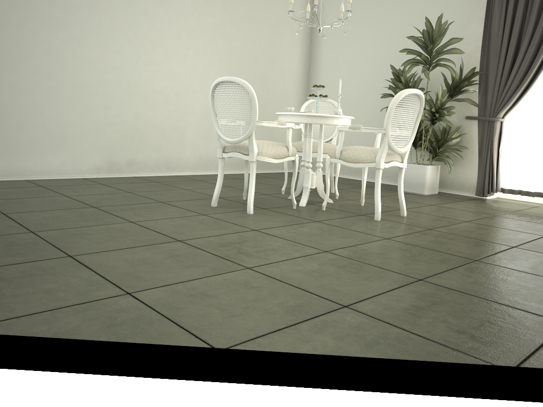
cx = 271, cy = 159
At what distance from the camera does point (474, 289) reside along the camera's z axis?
214 cm

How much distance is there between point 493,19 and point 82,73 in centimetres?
464

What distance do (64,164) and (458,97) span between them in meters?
4.72

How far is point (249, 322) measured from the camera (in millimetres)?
1633

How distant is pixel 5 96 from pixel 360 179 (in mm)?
4652

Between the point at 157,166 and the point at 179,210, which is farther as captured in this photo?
the point at 157,166

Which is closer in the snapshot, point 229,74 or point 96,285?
point 96,285

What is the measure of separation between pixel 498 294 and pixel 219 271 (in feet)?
4.13

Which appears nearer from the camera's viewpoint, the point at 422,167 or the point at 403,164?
the point at 403,164

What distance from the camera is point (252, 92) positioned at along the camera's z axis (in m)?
3.54

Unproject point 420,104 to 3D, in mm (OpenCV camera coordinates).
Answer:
(1228, -456, 3866)

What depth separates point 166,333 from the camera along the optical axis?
1.51 meters

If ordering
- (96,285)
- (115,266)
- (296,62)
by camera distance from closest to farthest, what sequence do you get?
(96,285)
(115,266)
(296,62)

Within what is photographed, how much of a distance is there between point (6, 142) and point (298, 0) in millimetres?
4689

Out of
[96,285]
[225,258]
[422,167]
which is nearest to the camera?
[96,285]

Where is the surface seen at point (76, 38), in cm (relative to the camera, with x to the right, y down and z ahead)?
(-212, -131, 509)

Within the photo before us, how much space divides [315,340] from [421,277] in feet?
3.12

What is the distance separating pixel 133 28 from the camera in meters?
5.52

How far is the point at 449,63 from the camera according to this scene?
233 inches

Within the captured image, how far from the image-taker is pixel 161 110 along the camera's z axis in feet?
19.3

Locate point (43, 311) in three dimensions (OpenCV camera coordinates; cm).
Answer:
(-79, 53, 162)

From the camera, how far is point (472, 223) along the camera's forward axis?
12.6 feet

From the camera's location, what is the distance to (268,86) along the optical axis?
7.07 meters
